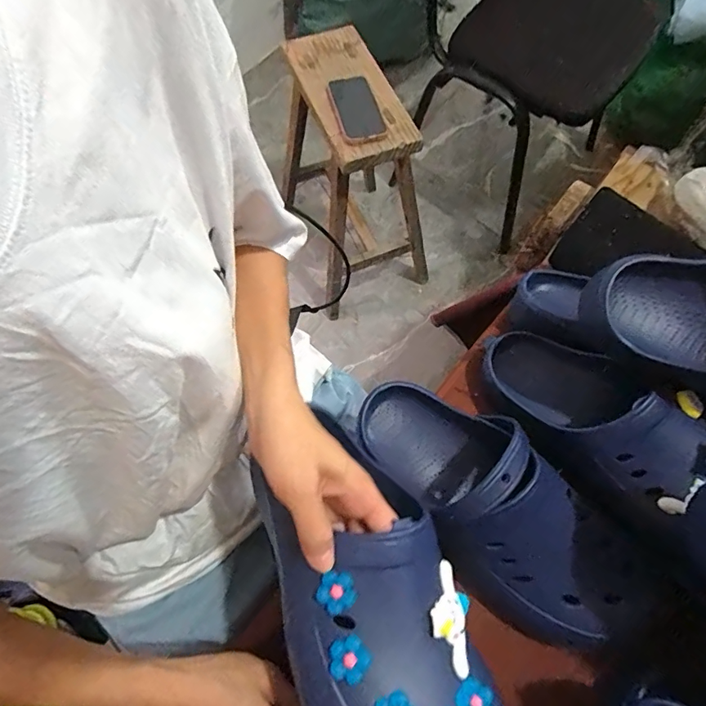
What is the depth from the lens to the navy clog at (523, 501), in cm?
40.5
